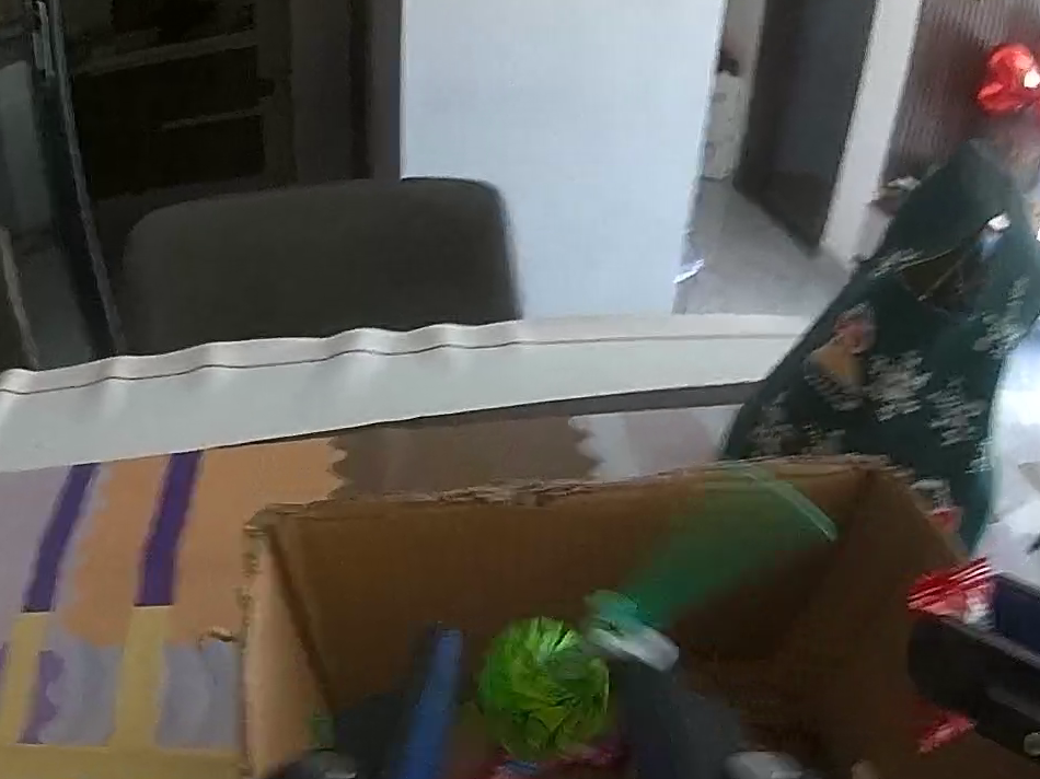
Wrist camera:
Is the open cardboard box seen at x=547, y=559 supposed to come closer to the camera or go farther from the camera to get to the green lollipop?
Closer.

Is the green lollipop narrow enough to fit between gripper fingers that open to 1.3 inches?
Yes.

